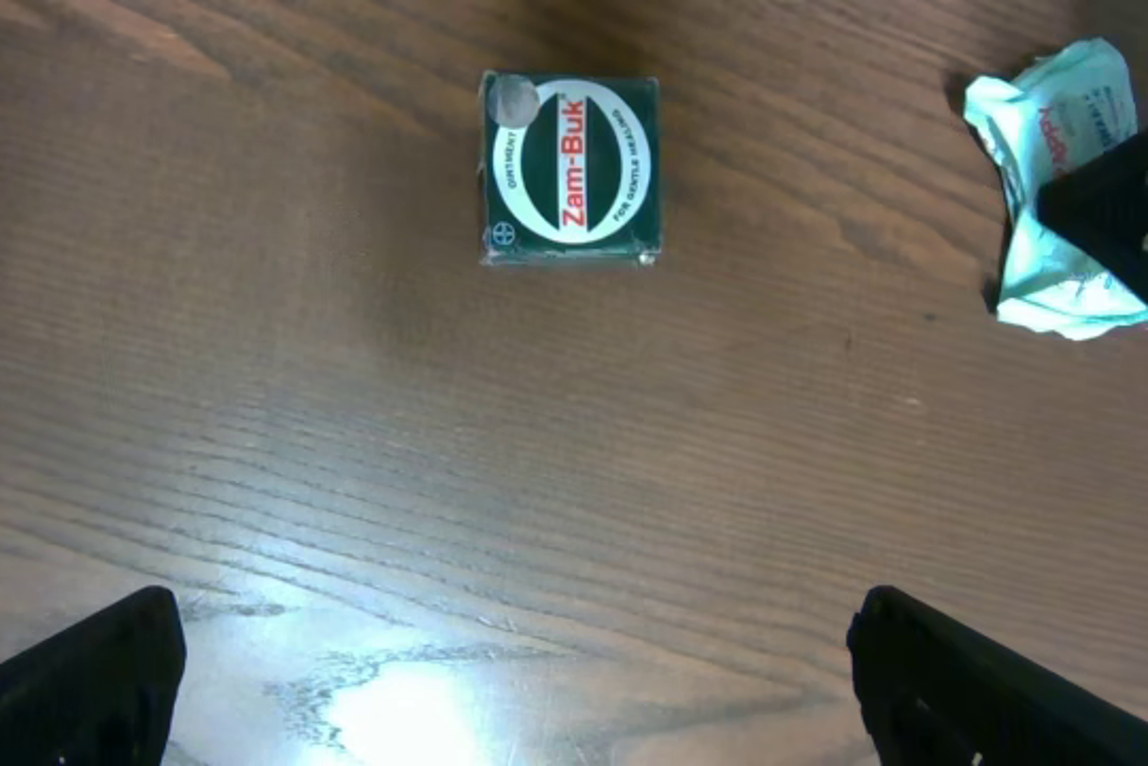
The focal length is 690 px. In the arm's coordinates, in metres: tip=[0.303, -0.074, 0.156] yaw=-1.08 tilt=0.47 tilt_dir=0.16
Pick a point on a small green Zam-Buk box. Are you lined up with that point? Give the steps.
Small green Zam-Buk box: pixel (572, 126)
Spot straight below the gripper: (438, 469)
Offset right in the picture ≈ 0.042 m
Offset up in the picture ≈ 0.121 m
Picture right, in the arm's axes = (cos(yaw), sin(yaw)) = (cos(-1.08), sin(-1.08)) = (0.471, -0.882)
Picture up, in the arm's axes = (-sin(yaw), cos(yaw)) = (0.882, 0.471)
Move = offset right * picture right + offset up * picture up = 0.042 * (0.471, -0.882) + 0.121 * (0.882, 0.471) = (0.127, 0.020) m
Goal = tip + move = (0.303, -0.074) + (0.127, 0.020) = (0.430, -0.054) m
Length of the move = sqrt(0.127^2 + 0.020^2) = 0.129 m
Lined up (within 0.02 m)? 0.129 >= 0.02, so no
